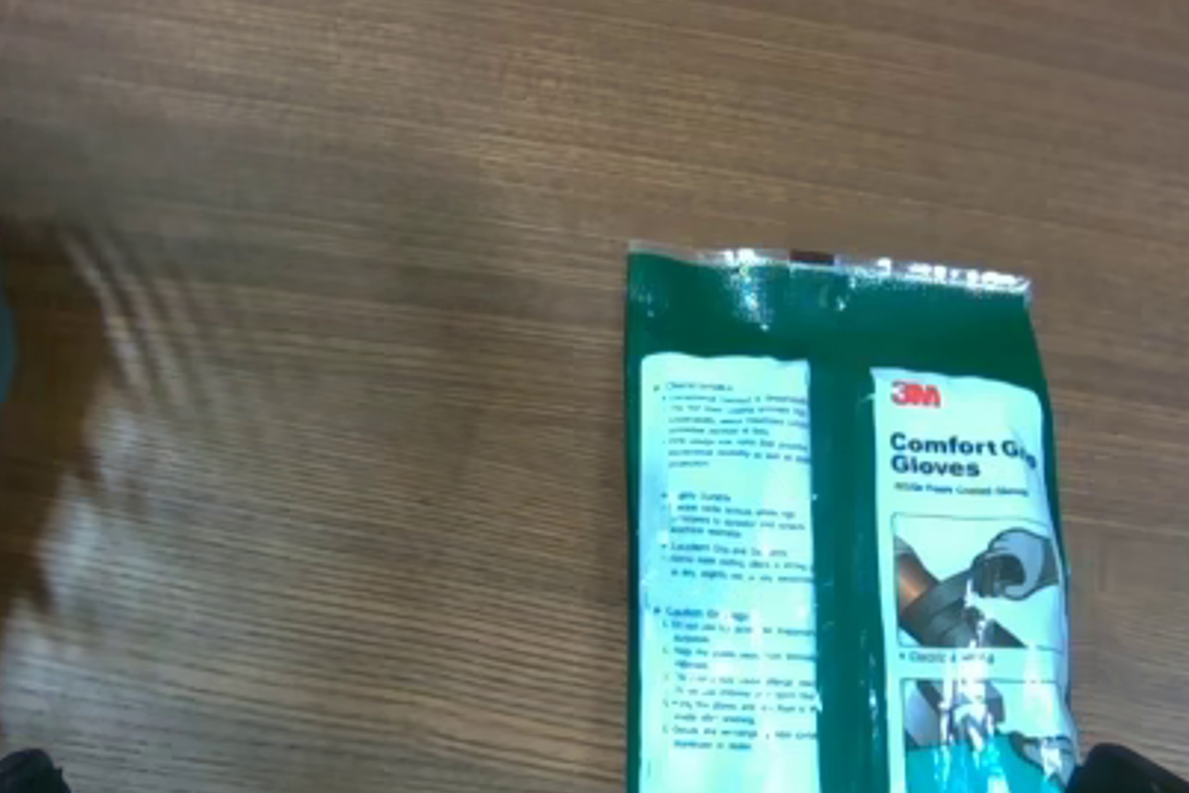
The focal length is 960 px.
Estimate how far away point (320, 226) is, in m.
0.309
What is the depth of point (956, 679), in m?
0.265
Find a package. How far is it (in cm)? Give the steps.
Position in the image: (853, 753)
Edges: (634, 621), (1066, 621)
Span in the image = 1066 - 634 = 432 px
Actual span: about 12.4 cm
Distance = focal length * actual span / span in the image = 960 * 12.4 / 432 = 27.6 cm
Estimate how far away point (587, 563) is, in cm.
28.2
